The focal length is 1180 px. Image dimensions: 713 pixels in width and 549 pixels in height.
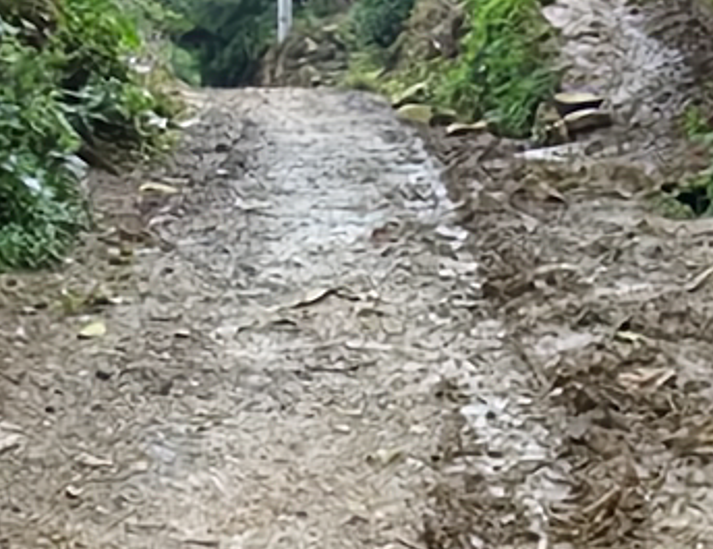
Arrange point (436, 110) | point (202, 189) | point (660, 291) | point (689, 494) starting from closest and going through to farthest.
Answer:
point (689, 494) → point (660, 291) → point (202, 189) → point (436, 110)

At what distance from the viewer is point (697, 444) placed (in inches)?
133

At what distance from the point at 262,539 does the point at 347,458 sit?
49 cm

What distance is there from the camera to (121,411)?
12.6ft

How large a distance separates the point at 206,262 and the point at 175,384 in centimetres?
137

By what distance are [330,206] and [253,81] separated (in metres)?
11.5

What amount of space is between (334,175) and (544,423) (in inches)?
141

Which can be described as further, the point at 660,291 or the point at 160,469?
the point at 660,291

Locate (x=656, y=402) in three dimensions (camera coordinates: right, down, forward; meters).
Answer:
(0.93, 0.40, 3.61)

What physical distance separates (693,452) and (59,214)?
3.16 meters

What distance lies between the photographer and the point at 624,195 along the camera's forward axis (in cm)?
589

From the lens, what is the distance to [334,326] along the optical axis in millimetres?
4537

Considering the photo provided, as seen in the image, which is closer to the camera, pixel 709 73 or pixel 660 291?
pixel 660 291

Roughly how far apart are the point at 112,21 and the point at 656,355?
4484mm

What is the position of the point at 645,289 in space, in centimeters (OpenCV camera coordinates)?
(110, 6, 444)

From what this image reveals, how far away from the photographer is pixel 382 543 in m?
3.06

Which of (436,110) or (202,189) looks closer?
(202,189)

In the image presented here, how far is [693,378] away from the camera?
3.72 metres

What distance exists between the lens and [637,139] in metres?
6.79

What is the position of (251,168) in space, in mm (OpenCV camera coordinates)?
(-634, -642, 7197)

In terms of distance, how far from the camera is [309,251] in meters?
5.45

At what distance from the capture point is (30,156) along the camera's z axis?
5324 millimetres

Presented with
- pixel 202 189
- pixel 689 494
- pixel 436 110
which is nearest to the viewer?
pixel 689 494
